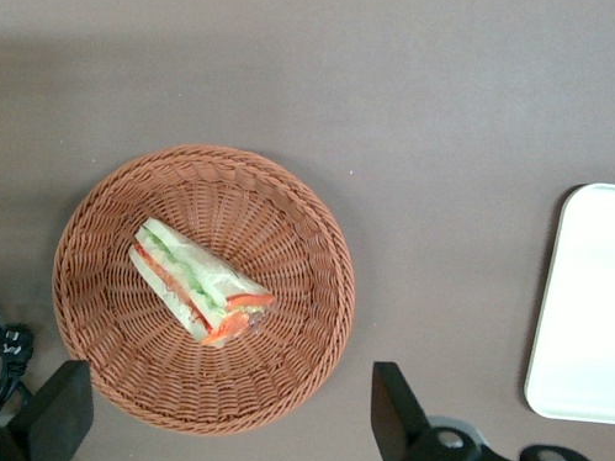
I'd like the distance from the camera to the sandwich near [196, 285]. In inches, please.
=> approx. 16.3 in
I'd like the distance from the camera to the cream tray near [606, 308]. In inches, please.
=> approx. 20.2 in
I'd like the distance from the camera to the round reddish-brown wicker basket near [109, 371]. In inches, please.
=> approx. 19.3 in
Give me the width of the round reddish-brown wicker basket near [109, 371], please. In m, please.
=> approx. 0.293 m
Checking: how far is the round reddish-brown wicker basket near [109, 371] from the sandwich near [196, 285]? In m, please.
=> approx. 0.160 m
